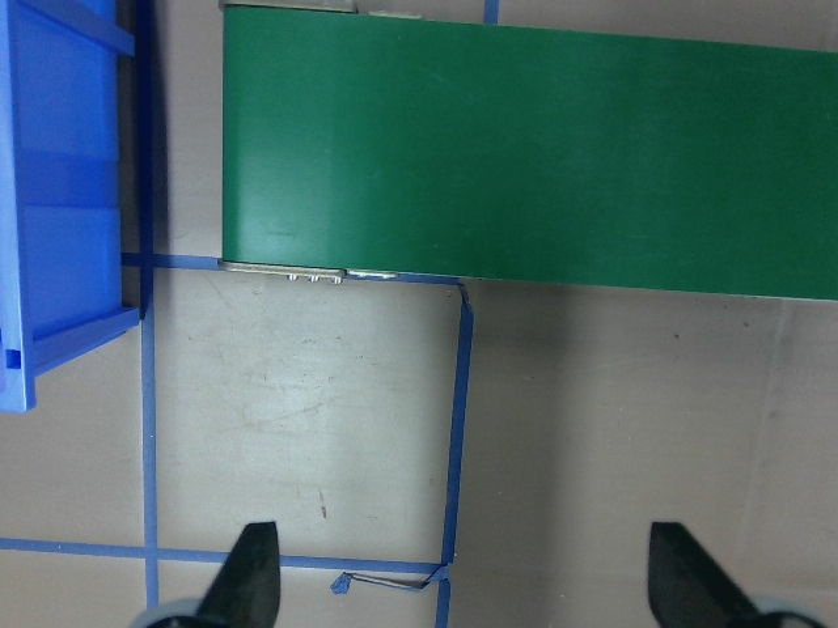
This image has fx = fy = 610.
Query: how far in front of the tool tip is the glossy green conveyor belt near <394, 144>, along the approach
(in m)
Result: Moving straight along its axis, the tool tip reaches the level of the glossy green conveyor belt near <394, 144> after 0.229 metres.
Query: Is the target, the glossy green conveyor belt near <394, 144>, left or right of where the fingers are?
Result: Horizontally, the glossy green conveyor belt near <394, 144> is offset from the gripper to the left.
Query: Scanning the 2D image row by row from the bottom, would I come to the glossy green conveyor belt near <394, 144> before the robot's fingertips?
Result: No.
